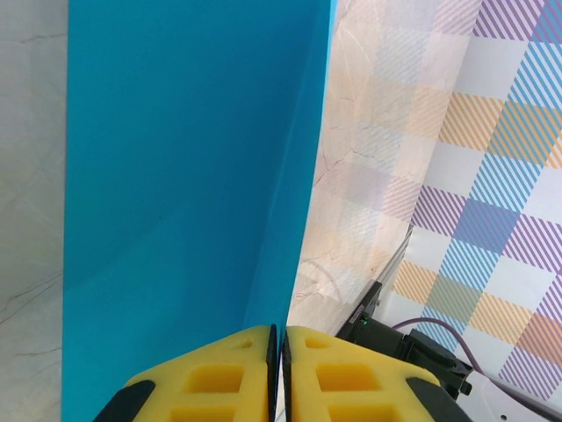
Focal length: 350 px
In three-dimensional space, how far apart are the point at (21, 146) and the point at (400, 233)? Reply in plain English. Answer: The distance separating the point at (21, 146) and the point at (400, 233) is roughly 586 mm.
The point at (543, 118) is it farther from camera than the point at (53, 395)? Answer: Yes
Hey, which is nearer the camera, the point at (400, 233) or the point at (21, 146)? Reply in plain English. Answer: Of the point at (400, 233) and the point at (21, 146), the lower depth value goes to the point at (21, 146).
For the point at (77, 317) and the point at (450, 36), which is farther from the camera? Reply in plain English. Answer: Seen from the camera, of the point at (77, 317) and the point at (450, 36) the further one is the point at (450, 36).
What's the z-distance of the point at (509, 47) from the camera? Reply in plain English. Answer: As far as I can tell, the point at (509, 47) is 527 mm from the camera.
